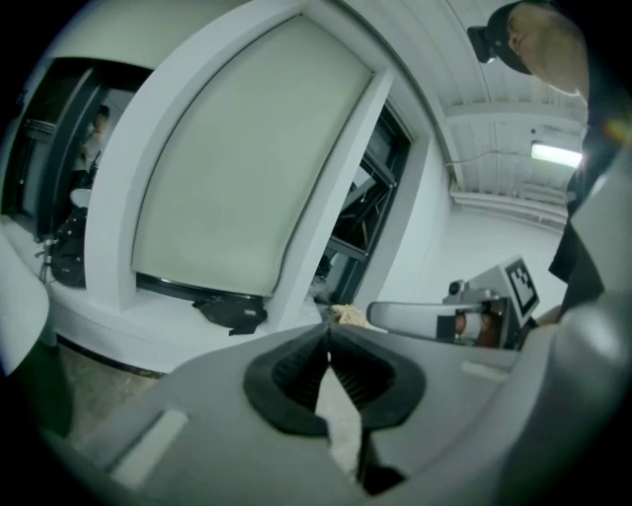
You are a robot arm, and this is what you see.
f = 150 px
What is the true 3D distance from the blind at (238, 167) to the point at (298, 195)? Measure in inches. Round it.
about 12 inches

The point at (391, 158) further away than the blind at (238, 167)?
yep

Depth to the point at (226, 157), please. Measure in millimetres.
about 505 millimetres

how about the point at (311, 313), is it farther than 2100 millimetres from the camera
nope

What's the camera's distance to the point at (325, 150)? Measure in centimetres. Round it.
about 73 centimetres

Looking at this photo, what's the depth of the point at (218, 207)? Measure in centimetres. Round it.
about 54 centimetres

